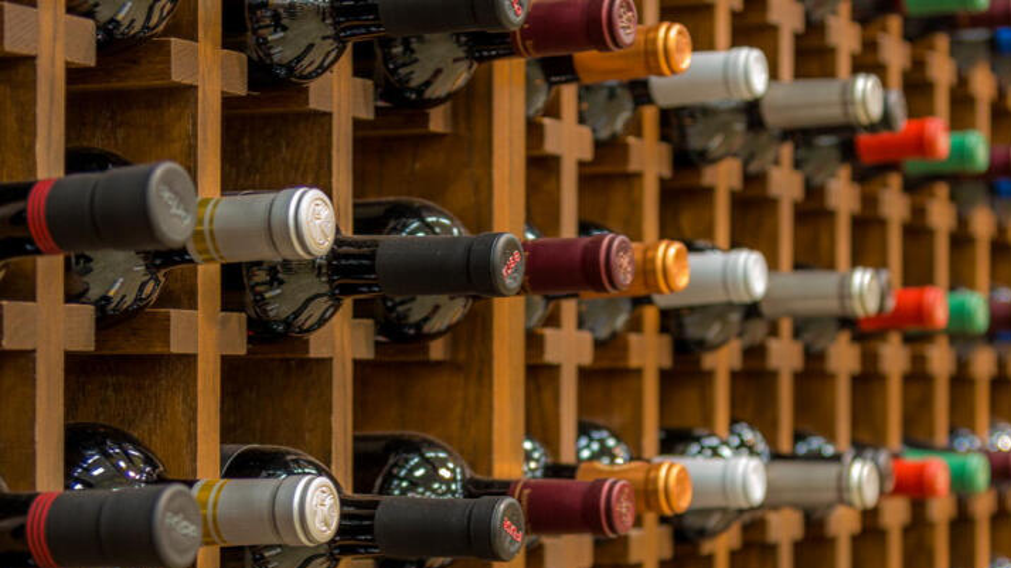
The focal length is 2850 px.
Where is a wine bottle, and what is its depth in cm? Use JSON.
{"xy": [371, 527], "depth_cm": 131.6}
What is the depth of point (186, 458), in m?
1.271
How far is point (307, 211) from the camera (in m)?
1.230
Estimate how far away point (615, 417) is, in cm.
166.0
